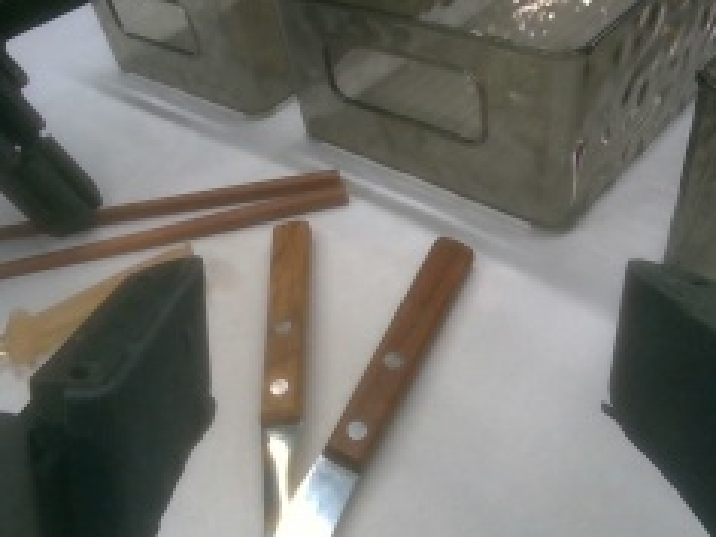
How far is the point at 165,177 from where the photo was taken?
13.10 inches

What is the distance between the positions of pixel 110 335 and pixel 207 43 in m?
0.302

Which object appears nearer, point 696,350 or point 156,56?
point 696,350

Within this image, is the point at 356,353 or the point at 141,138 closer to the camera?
the point at 356,353

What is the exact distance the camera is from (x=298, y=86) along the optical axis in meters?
0.317

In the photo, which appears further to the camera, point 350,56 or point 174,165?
point 174,165

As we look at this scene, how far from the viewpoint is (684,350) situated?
0.280ft

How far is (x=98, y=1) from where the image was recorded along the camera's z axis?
1.296ft

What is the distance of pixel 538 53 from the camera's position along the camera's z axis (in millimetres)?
209

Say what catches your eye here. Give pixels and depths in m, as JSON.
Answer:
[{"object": "knife", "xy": [377, 408], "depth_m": 0.201}]

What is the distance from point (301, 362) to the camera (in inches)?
8.59

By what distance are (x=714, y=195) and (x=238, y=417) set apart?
16.4 centimetres

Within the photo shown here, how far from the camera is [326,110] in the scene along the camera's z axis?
0.313 m

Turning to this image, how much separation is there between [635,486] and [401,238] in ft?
0.423

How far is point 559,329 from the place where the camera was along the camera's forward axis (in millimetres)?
225

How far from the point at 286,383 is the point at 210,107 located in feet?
0.721

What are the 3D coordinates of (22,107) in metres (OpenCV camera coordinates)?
(-0.151, -0.072, 0.292)

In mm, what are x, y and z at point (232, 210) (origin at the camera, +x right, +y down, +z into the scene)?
(-57, -26, 299)
